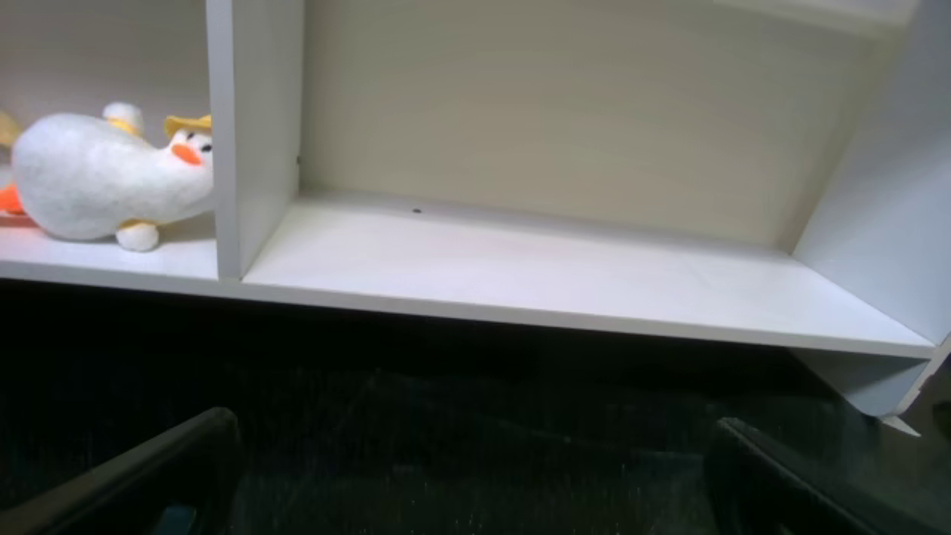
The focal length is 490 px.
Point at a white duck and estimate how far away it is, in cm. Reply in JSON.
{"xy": [104, 186], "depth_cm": 29.3}
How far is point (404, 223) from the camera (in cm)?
43.5
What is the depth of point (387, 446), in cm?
32.7
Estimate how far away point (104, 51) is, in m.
0.399
